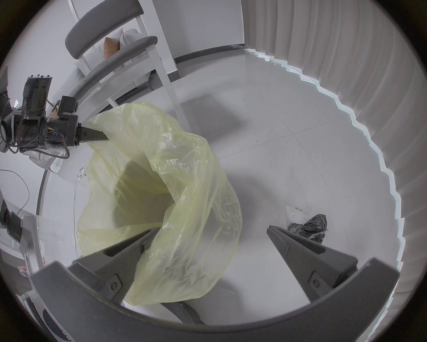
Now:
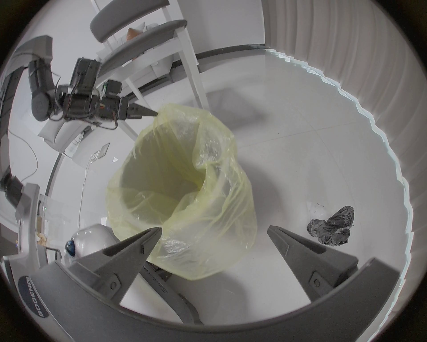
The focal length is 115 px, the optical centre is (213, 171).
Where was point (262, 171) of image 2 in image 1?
[242, 181]
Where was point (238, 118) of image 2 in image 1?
[217, 128]
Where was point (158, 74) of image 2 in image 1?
[137, 83]
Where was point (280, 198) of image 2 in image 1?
[261, 204]
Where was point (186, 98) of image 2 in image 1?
[165, 107]
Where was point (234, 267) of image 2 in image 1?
[225, 270]
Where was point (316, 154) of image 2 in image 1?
[294, 158]
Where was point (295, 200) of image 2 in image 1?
[275, 205]
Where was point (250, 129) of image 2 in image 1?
[230, 138]
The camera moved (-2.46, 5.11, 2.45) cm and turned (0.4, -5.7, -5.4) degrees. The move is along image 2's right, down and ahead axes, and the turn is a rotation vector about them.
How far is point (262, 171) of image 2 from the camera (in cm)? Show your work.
In image 1: (242, 181)
Lens distortion: small
With the camera's turn undone = (242, 181) rotated by (-0.4, 5.7, 5.4) degrees = (253, 185)
Disparity in y = 185 - 171 = 14 px
Pixels from centre = 185 - 171 = 14 px
Depth = (focal length × move down - pixels from centre × move ahead) / disparity = (115 × 5.11 - 14 × 2.45) / 14 = (587.65 - 34.3) / 14 = 553.35 / 14 = 39.5 cm
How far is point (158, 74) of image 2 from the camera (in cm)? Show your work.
In image 1: (137, 83)
Lens distortion: too large to triangulate
Depth ≈ 82.9 cm
